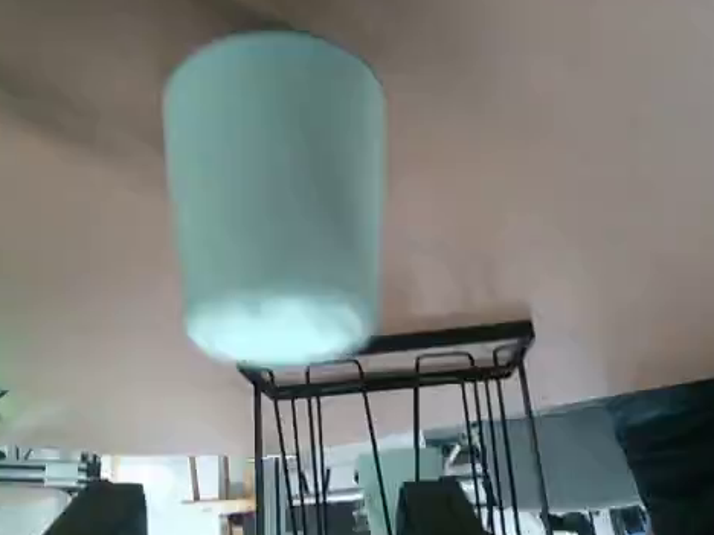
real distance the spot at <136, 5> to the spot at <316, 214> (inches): 3
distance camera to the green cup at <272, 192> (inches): 6
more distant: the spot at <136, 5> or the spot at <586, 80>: spot at <586, 80>
